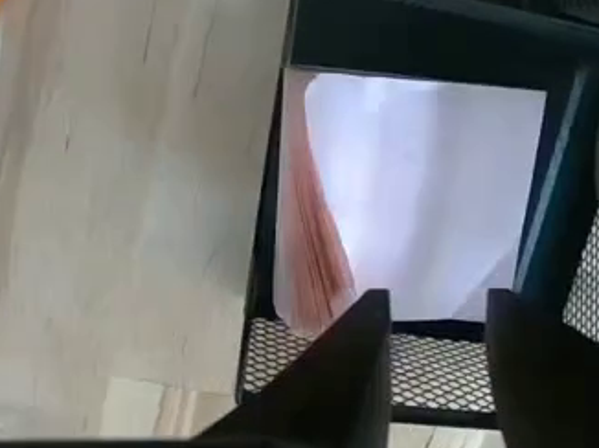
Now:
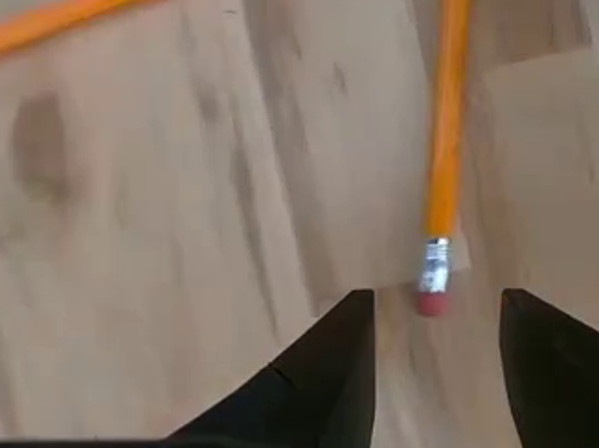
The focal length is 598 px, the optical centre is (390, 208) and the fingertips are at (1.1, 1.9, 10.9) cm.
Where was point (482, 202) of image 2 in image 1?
[31, 26]
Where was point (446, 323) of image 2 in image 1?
out of view
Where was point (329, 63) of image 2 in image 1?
out of view
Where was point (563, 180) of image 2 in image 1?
[116, 45]
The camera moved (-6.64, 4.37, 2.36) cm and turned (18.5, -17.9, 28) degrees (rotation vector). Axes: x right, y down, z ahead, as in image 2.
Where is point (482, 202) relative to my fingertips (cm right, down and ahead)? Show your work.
Match in image 1: (31, 26)
Lens distortion: small
With the camera's turn undone = (31, 26) rotated by (-18.5, 17.9, -28) degrees = (254, 351)
Disparity in x = 254 - 482 = -228 px
Pixels from centre = 254 - 390 = -136 px
Depth = (focal length * move right - pixels from centre * move ahead) / disparity = (598 * (-6.64) - (-136) * 2.36) / (-228) = (-3970.72 - (-320.96)) / (-228) = -3649.76 / (-228) = 16.0 cm
Right of the camera = (x - centre x) * depth / focal length = (482 - 390) * 16.0 / 598 = 2.5 cm
Down from the camera = (y - centre y) * depth / focal length = (202 - 208) * 16.0 / 598 = -0.2 cm
Offset = (right, down, depth) - fingertips = (2.5, -0.2, 16.0) - (1.1, 1.9, 10.9) = (1.4, -2.1, 5.1) cm
If I closed now, would that point be between the fingertips? no
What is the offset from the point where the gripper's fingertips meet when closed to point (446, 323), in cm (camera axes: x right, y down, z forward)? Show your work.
Match in image 1: out of view, so can't triangulate
Depth: about 15.6 cm
Right of the camera = (x - centre x) * depth / focal length = (446 - 390) * 15.6 / 598 = 1.5 cm
Down from the camera = (y - centre y) * depth / focal length = (323 - 208) * 15.6 / 598 = 3.0 cm
Offset = (right, down, depth) - fingertips = (1.5, 3.0, 15.6) - (1.1, 1.9, 10.9) = (0.4, 1.1, 4.7) cm
If I closed now, would that point be between the fingertips? no
